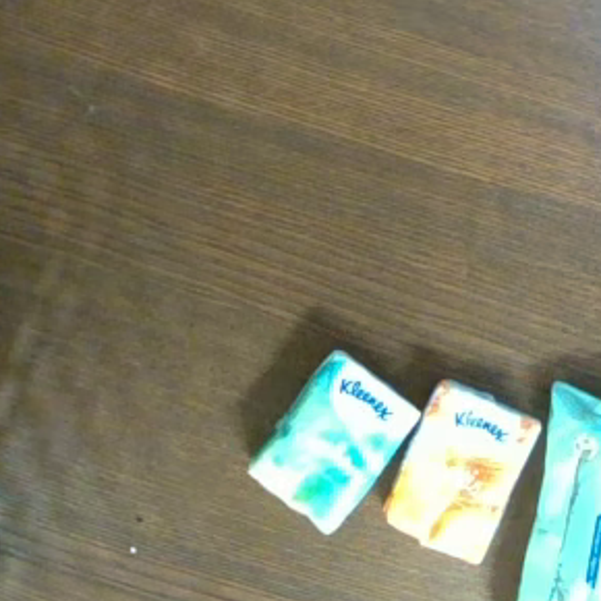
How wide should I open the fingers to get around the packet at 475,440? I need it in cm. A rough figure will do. 5 centimeters
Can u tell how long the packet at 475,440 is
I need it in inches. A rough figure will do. 3 inches
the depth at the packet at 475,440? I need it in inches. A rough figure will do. 13 inches
